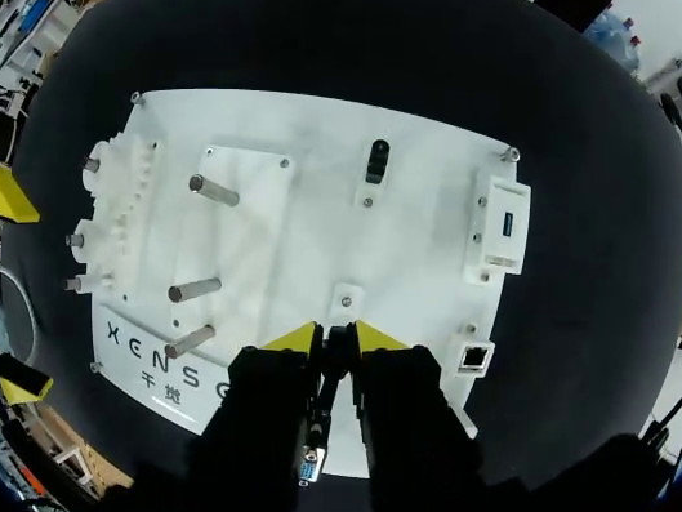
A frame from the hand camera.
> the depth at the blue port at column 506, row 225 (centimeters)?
12.4
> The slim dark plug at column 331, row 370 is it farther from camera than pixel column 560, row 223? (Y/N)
N.
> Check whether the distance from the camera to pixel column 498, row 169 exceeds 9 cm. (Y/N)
Y.
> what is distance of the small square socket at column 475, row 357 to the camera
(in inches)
5.1
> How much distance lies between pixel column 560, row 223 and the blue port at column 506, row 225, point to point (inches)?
2.8
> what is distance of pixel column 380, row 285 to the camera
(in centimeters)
14.7
